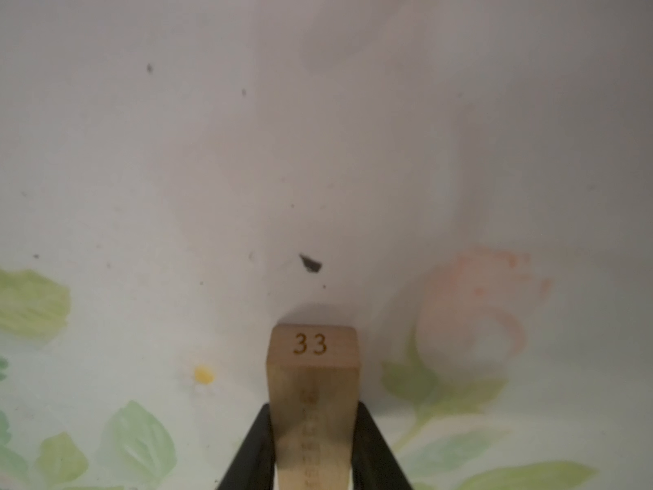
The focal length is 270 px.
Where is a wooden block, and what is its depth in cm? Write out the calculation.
Location: (312, 364)
Opposite edges: (269, 407), (356, 407)
Size in pixels = 356 − 269 = 87 px
Physical size ≈ 2.4 cm
Depth = focal length × physical size / size in pixels = 270 × 2.4 / 87 = 7.4 cm
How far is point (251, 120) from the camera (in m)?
0.061
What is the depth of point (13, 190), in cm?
7.1
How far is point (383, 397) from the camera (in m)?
0.091
